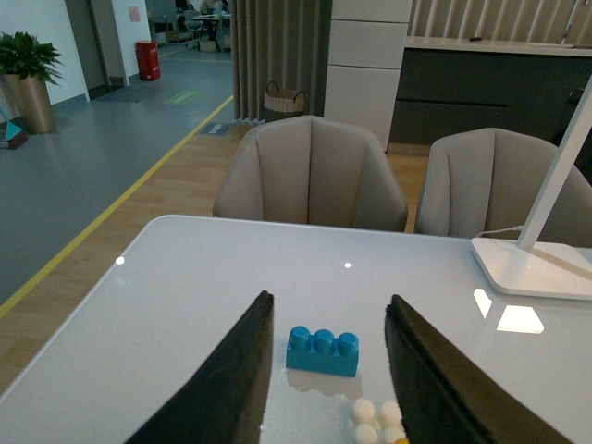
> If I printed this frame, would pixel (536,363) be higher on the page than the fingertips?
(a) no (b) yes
(a)
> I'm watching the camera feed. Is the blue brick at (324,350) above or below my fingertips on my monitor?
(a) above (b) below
(b)
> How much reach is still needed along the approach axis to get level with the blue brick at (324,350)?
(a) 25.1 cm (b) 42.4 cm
(a)
